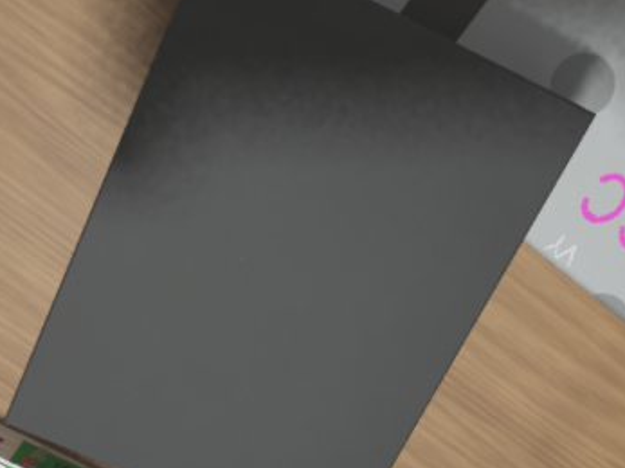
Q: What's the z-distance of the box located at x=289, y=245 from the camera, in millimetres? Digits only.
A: 175
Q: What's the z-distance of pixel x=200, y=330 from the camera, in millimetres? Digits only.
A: 182
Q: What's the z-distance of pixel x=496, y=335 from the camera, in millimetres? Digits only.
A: 210
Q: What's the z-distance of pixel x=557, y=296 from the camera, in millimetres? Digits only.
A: 206
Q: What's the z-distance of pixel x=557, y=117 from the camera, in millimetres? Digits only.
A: 164
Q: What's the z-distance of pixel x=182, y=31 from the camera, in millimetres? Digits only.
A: 162
